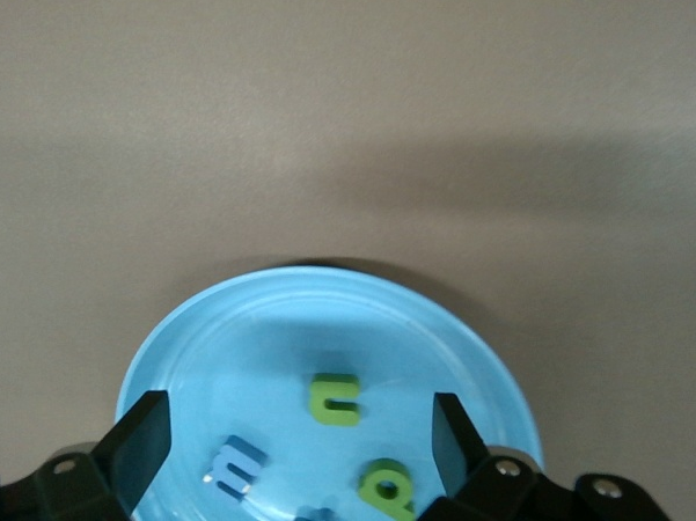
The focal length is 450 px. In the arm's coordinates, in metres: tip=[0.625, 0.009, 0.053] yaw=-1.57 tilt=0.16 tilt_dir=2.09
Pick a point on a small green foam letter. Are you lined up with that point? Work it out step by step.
Small green foam letter: pixel (329, 388)
Where the gripper would land: (323, 359)
Gap right in the image: about 0.004 m
Gap up in the image: about -0.012 m
Image right, in the arm's axes = (cos(yaw), sin(yaw)) = (cos(-1.57), sin(-1.57)) = (0.001, -1.000)
Image up, in the arm's axes = (-sin(yaw), cos(yaw)) = (1.000, 0.001)
Move = gap right * image right + gap up * image up = 0.004 * (0.001, -1.000) + (-0.012) * (1.000, 0.001) = (-0.012, -0.004) m
Target = tip + move = (0.625, 0.009) + (-0.012, -0.004) = (0.613, 0.005) m
Length of the move = sqrt((-0.012)^2 + (-0.004)^2) = 0.013 m
Lined up (within 0.02 m)? 0.013 < 0.02, so yes
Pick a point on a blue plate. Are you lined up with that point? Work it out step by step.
Blue plate: pixel (236, 356)
Where the gripper would land: (323, 359)
Gap right in the image: about -0.043 m
Gap up in the image: about -0.001 m
Image right, in the arm's axes = (cos(yaw), sin(yaw)) = (cos(-1.57), sin(-1.57)) = (0.001, -1.000)
Image up, in the arm's axes = (-sin(yaw), cos(yaw)) = (1.000, 0.001)
Move = gap right * image right + gap up * image up = -0.043 * (0.001, -1.000) + (-0.001) * (1.000, 0.001) = (-0.001, 0.043) m
Target = tip + move = (0.625, 0.009) + (-0.001, 0.043) = (0.624, 0.052) m
Length of the move = sqrt((-0.001)^2 + 0.043^2) = 0.043 m
Lined up (within 0.02 m)? 0.043 >= 0.02, so no
